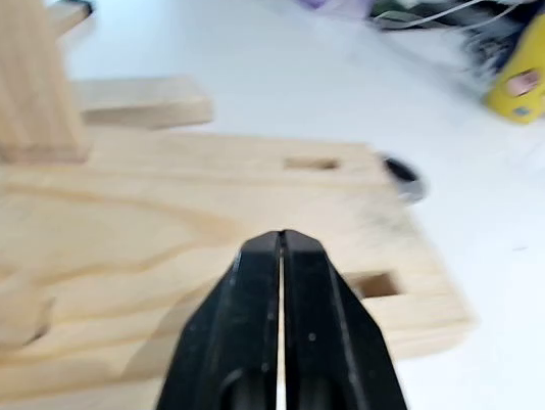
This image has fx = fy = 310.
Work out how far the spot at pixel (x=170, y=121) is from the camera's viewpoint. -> Its depth is about 0.239 m.
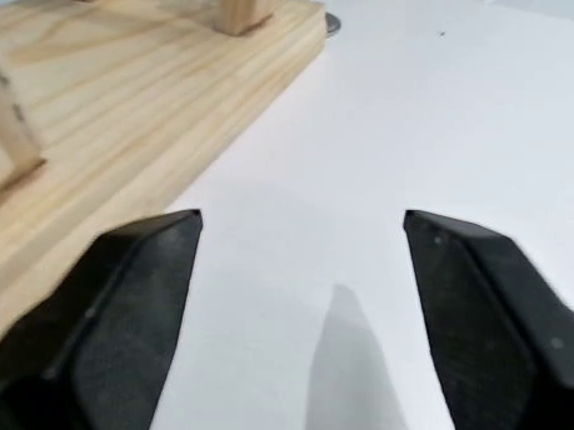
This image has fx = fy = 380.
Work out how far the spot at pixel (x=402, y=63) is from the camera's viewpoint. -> Its depth is about 0.228 m.
